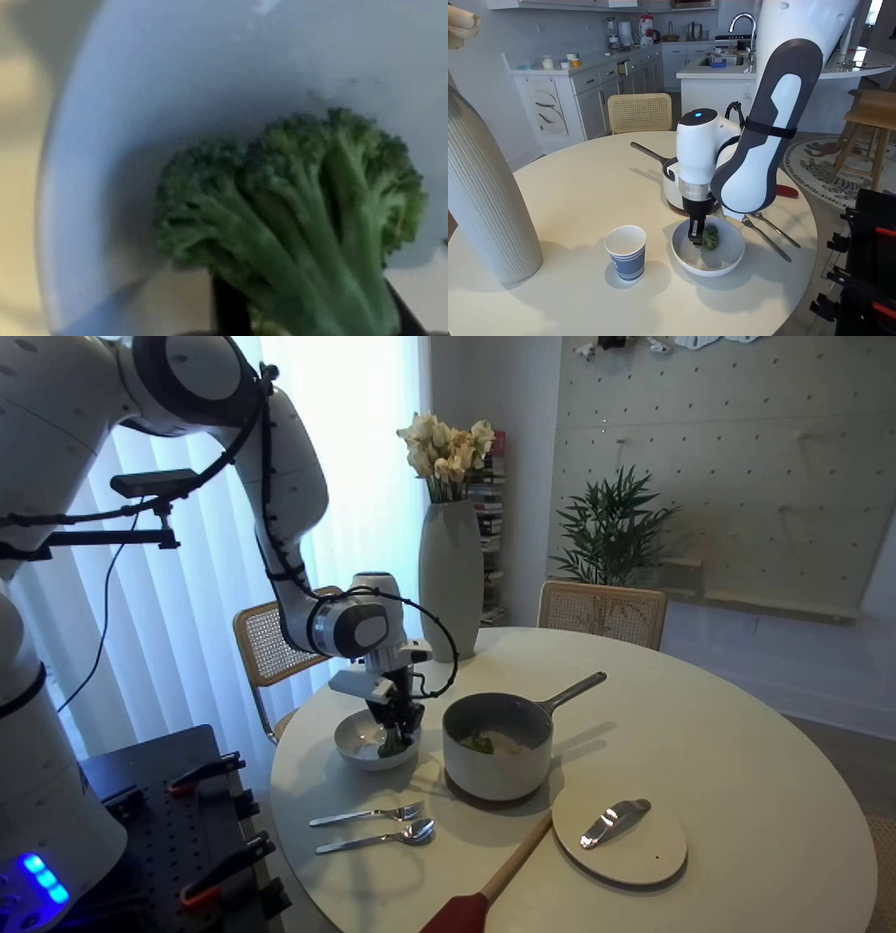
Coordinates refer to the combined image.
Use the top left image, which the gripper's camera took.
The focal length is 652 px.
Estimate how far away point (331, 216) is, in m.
0.15
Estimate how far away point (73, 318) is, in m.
0.14
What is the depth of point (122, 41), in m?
0.12
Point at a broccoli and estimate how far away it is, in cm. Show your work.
Position in the image: (287, 211)
Opposite edges: (227, 138), (398, 326)
Size in pixels = √((398 − 227)² + (326 − 138)²) = 254 px
Physical size ≈ 5.9 cm
Depth = focal length × physical size ÷ size in pixels = 652 × 5.9 ÷ 254 = 15.1 cm
